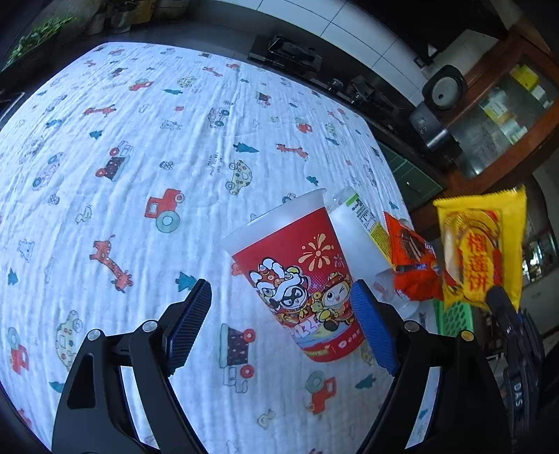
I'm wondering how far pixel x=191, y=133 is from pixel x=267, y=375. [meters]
0.265 m

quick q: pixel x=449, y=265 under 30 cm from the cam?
yes

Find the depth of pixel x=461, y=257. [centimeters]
11.0 cm

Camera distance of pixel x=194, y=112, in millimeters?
247 mm

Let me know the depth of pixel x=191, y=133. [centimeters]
22.7 cm

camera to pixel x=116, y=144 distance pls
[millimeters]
173 mm

